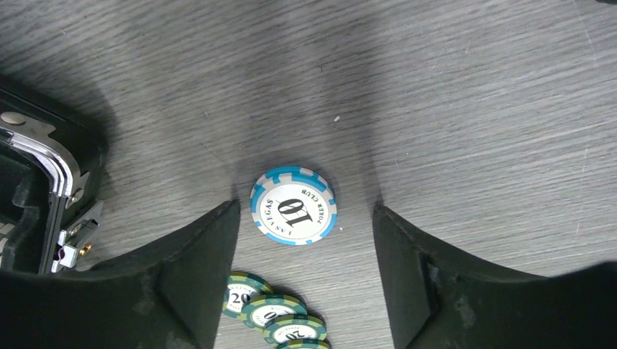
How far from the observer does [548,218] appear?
0.487 feet

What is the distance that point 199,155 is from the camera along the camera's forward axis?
0.140 m

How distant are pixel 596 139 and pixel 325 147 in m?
0.111

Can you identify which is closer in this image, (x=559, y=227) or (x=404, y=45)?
(x=404, y=45)

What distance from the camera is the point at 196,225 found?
4.36 inches

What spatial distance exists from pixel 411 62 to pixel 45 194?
14.0 cm

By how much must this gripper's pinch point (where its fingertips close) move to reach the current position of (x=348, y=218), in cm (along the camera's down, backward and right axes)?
(0.4, -0.5, 2.2)

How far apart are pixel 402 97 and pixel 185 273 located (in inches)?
3.85

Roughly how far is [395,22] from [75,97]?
130 mm

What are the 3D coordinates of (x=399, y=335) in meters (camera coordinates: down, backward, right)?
(0.053, -0.103, 0.029)

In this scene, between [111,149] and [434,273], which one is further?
[111,149]

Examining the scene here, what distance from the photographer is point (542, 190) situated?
0.462ft

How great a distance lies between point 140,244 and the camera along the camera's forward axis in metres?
0.171

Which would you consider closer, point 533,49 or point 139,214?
point 533,49

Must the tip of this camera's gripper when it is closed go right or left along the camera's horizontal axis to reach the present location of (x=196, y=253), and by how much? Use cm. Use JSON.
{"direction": "left", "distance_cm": 3.1}

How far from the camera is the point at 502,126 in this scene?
12.6cm

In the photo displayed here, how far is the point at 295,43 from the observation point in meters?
0.114

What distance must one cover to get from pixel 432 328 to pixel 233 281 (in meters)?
0.127

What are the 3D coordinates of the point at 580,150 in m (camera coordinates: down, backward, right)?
(-0.010, -0.130, 0.113)

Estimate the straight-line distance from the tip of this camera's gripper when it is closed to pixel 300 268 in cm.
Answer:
4.2

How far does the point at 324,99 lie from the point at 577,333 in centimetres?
10.2

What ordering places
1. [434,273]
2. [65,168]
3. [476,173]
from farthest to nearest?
[476,173], [65,168], [434,273]

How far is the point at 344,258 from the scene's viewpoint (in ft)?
0.552

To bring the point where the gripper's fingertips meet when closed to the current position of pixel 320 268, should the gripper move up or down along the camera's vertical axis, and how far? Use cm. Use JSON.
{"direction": "down", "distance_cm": 3.4}

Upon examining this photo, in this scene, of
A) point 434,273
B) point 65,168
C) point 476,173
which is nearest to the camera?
point 434,273

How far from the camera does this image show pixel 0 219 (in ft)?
0.428

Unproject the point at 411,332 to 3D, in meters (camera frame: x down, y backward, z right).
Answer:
(0.045, -0.090, 0.029)
